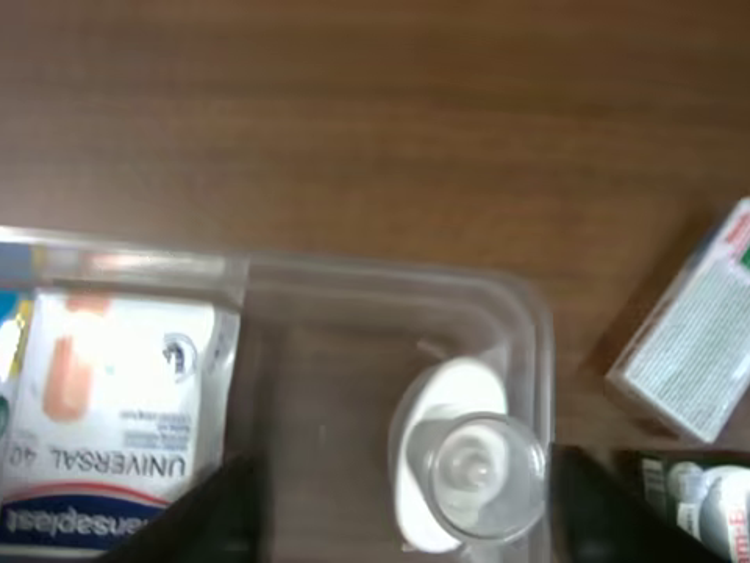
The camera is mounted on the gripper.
1. If the gripper slid straight sideways into the packet @ (127, 365), which side of the packet @ (127, 365), as the camera sees it, would take the hit, right or left?
A) right
B) left
A
2. If the packet @ (127, 365) were pushed a little toward the left edge of the frame, would it get farther from the centre?
A) yes
B) no
A
